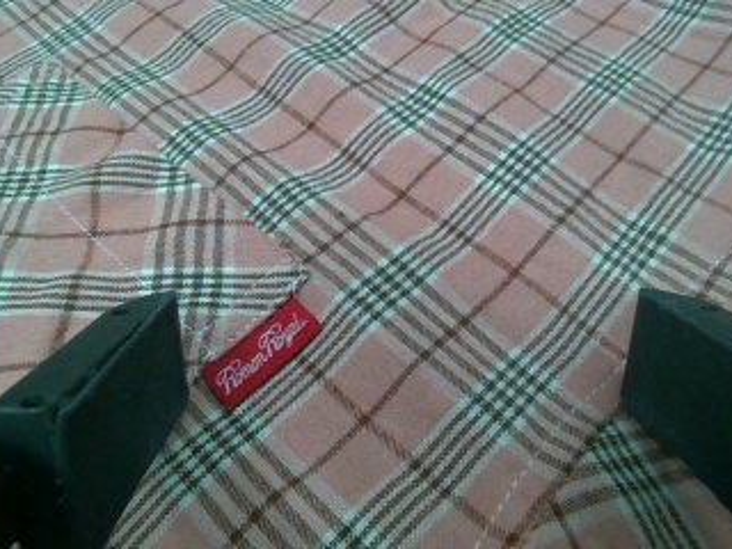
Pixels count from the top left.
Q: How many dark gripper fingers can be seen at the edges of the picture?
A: There are two dark gripper fingers in view.
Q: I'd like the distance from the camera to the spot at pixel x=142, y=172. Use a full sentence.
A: The spot at pixel x=142, y=172 sits 11.7 centimetres from the camera.
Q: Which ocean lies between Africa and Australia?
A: The Indian Ocean lies between Africa and Australia.
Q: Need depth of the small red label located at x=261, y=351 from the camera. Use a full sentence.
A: Measured from the camera, the small red label located at x=261, y=351 is 9.8 centimetres away.
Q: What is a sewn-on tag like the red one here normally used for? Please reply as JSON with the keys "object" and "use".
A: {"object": "red tag", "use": "showing the brand name of the item"}
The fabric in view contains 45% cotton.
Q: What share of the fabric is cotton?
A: 45% cotton
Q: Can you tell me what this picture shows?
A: It shows pinkish plaid cloth with brown, dark and pale stripes and a small red label with white script, seen between two dark gripper fingers.
